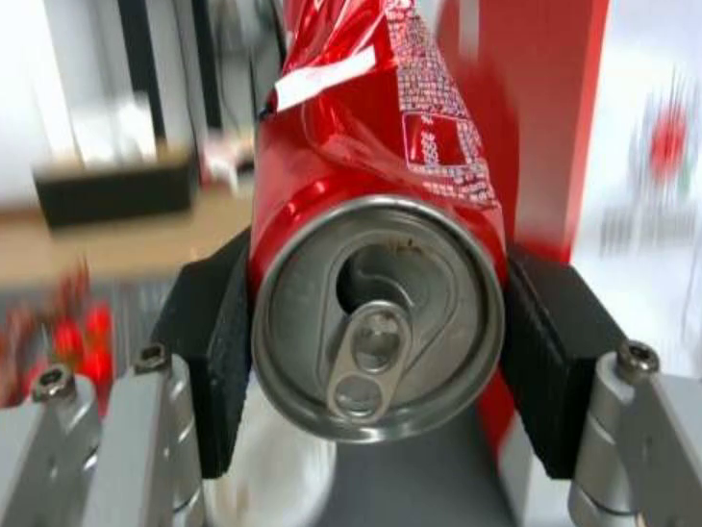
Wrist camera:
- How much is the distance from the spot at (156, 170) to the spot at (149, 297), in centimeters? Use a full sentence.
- In the real scene, the spot at (156, 170) and the spot at (149, 297) are separated by 19.7 cm, point to point.
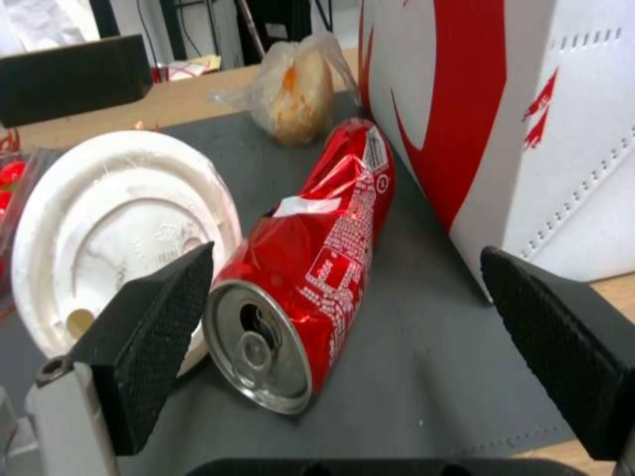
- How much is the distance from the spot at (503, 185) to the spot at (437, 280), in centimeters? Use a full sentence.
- In the real scene, the spot at (503, 185) and the spot at (437, 280) are separated by 6.0 cm, point to point.
